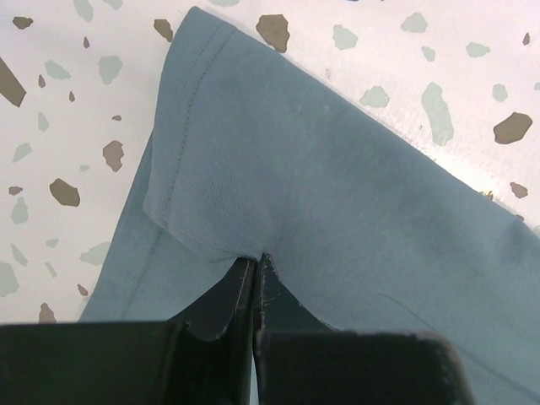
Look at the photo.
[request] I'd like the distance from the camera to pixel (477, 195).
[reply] 171 mm
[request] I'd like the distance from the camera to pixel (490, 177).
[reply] 173 mm
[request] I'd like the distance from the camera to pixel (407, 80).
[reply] 164 mm
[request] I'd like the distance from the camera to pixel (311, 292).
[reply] 188 mm
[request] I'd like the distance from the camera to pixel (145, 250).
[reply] 192 mm
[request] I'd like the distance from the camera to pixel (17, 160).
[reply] 186 mm
